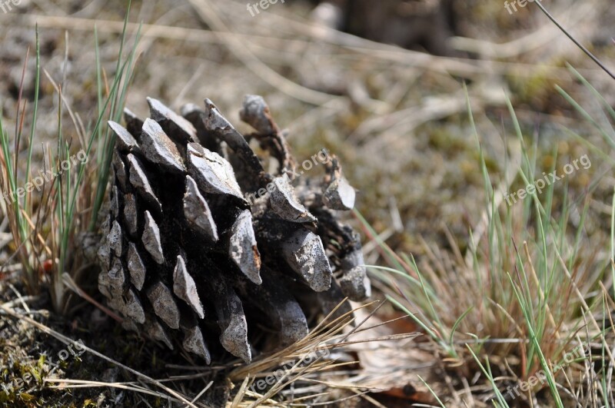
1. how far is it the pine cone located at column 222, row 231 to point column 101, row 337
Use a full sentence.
The pine cone located at column 222, row 231 and point column 101, row 337 sit about 3.5 cm from each other.
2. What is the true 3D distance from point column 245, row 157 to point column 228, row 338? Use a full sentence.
The vector from point column 245, row 157 to point column 228, row 338 has a length of 3.7 cm.
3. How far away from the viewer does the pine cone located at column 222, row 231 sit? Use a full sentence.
Along the camera's viewing axis, the pine cone located at column 222, row 231 is 15.0 cm out.
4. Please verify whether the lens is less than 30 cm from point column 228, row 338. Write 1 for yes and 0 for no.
1
